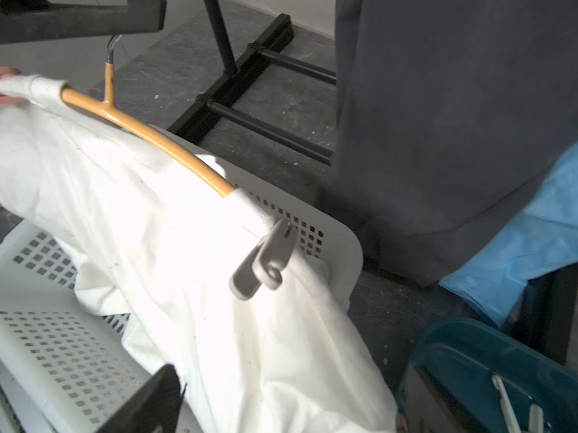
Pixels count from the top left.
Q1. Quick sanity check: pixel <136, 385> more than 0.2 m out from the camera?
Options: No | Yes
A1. Yes

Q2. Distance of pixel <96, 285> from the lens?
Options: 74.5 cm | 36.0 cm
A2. 36.0 cm

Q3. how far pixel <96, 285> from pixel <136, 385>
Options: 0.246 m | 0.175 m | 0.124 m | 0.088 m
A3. 0.124 m

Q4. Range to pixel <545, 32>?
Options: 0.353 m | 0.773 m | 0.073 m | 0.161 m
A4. 0.161 m

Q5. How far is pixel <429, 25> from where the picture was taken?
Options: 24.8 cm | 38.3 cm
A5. 24.8 cm

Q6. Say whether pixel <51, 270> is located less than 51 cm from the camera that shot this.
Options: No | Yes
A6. Yes

